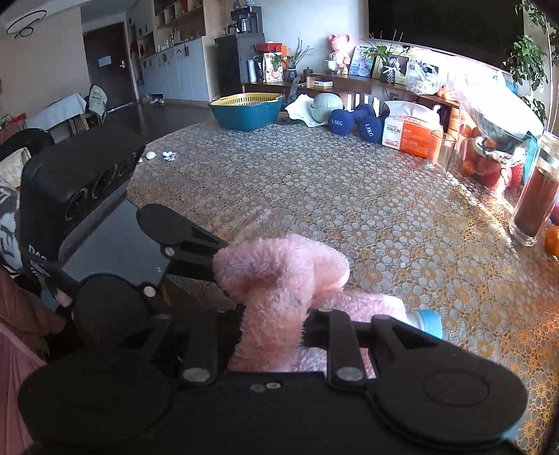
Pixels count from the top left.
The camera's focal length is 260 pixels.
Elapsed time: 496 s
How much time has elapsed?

496 s

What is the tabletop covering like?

A shiny, patterned brownish covering

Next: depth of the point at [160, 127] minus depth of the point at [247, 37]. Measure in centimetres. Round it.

approx. 54 cm

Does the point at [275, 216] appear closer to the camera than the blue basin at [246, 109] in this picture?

yep

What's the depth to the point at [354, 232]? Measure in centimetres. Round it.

approx. 31 cm

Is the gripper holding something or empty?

The gripper is holding something pink and fluffy.

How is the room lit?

The room is lit by bright light that reflects off the right side of the table.

